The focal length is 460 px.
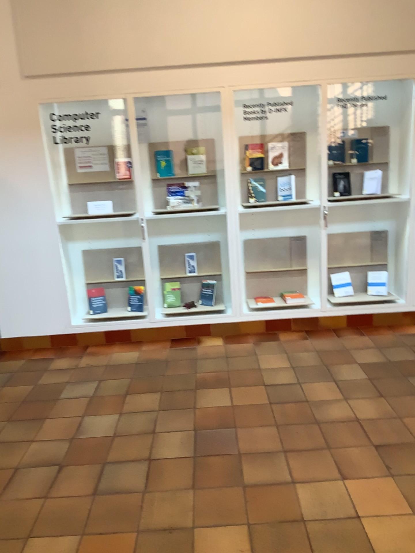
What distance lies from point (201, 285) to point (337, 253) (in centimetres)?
136

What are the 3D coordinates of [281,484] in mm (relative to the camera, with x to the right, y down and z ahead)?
(370, 1061, 2281)

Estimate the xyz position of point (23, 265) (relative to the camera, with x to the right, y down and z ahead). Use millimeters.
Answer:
(-1628, -42, 4090)

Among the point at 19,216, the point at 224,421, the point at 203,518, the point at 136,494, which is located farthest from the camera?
the point at 19,216

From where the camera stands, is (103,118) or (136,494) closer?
(136,494)

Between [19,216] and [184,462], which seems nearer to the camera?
[184,462]

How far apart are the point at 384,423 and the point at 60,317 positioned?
286cm

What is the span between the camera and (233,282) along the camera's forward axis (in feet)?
13.7

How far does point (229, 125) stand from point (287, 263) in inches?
56.9

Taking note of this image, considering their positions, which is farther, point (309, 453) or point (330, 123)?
point (330, 123)

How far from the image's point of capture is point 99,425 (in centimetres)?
289

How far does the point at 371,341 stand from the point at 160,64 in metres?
2.87

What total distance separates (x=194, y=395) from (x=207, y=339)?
3.31ft

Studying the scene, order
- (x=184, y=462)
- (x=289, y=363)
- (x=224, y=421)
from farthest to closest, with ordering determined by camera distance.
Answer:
1. (x=289, y=363)
2. (x=224, y=421)
3. (x=184, y=462)

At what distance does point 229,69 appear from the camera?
368cm

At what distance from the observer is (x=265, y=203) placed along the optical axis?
430 centimetres

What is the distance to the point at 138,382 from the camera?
3.44 meters

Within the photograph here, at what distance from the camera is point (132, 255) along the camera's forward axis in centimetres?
447

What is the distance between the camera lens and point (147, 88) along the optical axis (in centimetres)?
372

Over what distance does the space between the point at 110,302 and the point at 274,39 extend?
2.76 metres

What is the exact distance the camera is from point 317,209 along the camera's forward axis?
173 inches

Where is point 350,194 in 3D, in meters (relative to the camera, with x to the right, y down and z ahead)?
(1.33, -0.71, 4.27)

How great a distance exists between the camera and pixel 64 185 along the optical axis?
4.25 m
